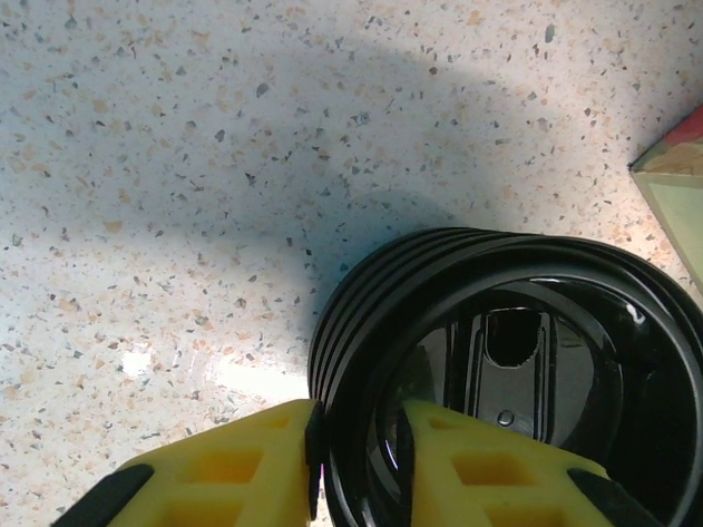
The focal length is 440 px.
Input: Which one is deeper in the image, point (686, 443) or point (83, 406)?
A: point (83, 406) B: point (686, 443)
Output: A: point (83, 406)
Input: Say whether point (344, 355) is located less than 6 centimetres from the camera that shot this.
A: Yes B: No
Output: B: No
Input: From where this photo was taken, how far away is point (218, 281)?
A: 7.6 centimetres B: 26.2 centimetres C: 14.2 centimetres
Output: C: 14.2 centimetres
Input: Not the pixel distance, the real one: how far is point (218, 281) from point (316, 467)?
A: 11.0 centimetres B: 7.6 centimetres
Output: B: 7.6 centimetres
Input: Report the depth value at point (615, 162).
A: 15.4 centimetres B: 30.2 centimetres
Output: A: 15.4 centimetres
